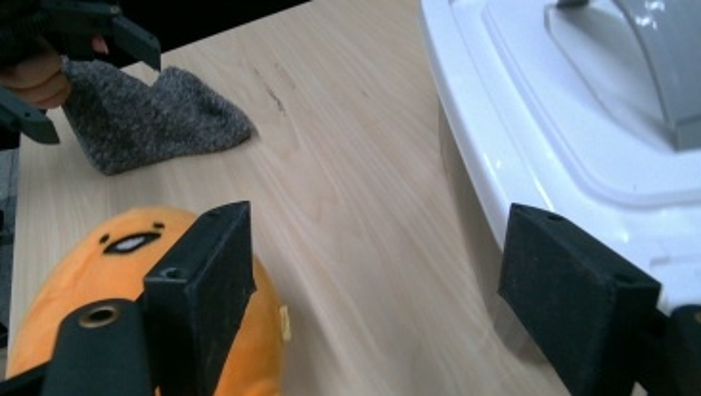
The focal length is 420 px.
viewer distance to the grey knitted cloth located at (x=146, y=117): 36.6 centimetres
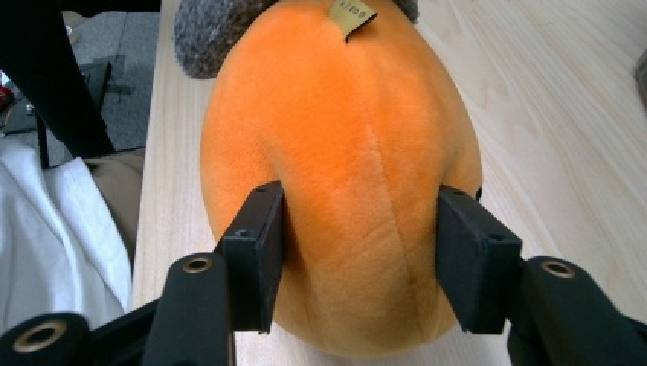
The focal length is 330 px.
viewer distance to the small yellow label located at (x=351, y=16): 9.3 centimetres
